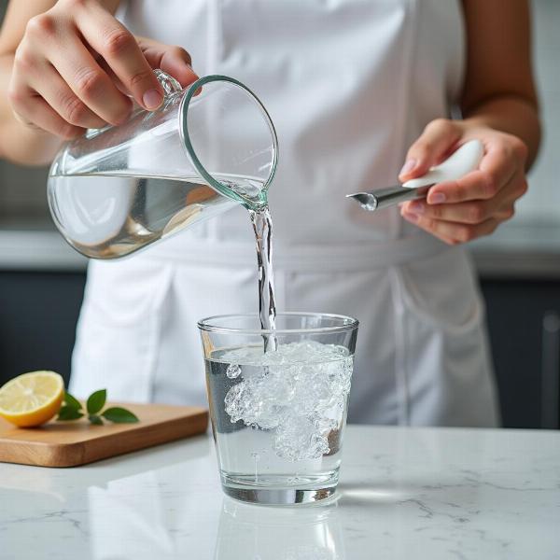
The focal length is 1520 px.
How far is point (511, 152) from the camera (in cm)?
109.5
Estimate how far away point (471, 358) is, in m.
1.26
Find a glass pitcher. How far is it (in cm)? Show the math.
Pixel: (163, 167)
Edges: (53, 219), (270, 119)
Size in pixels = √((270 - 53)² + (219 - 119)²) = 239 px
Real size ≈ 14.5 cm
Depth = focal length × real size / size in pixels = 1520 × 14.5 / 239 = 92.2 cm
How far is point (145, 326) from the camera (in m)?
1.23
